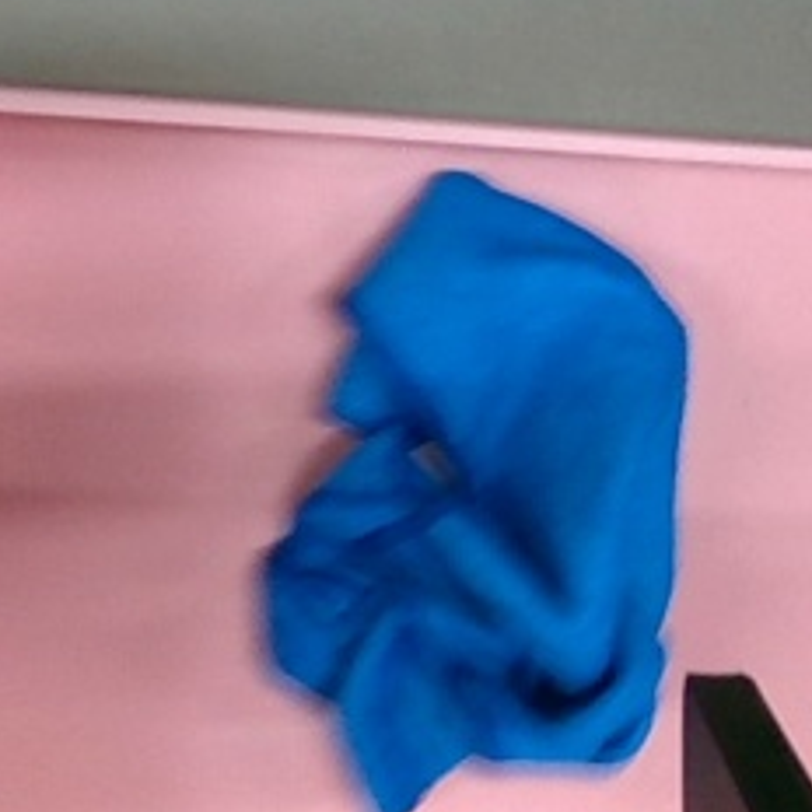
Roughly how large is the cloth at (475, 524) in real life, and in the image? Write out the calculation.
Physical size ≈ 15.0 cm
Edges: (444, 778), (516, 198)
Size in pixels = √((516 − 444)² + (778 − 198)²) = 584 px
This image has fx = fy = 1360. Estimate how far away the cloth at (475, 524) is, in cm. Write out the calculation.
Depth = focal length × physical size ÷ size in pixels = 1360 × 15.0 ÷ 584 = 34.9 cm
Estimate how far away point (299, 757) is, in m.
0.371
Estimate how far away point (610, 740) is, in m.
0.319
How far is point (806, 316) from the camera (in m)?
0.366
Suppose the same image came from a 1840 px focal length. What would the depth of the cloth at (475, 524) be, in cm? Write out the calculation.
Depth = focal length × physical size ÷ size in pixels = 1840 × 15.0 ÷ 584 = 47.3 cm
